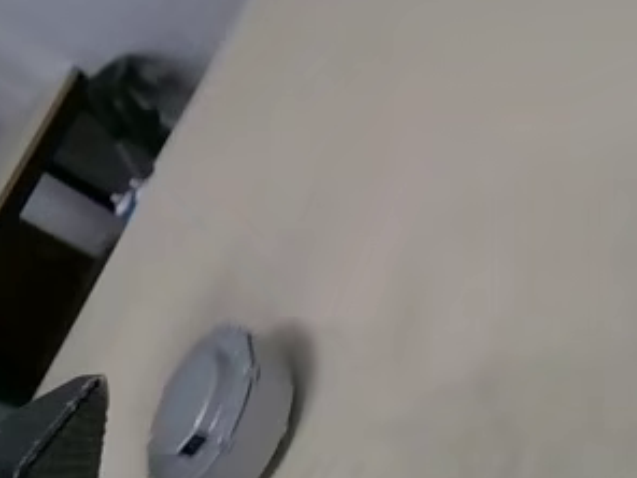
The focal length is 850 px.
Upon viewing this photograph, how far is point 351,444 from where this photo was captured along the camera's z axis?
0.316 metres

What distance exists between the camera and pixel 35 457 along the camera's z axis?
0.258 feet

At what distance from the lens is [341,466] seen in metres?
0.314

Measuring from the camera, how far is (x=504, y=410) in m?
0.260

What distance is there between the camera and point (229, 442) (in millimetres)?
336
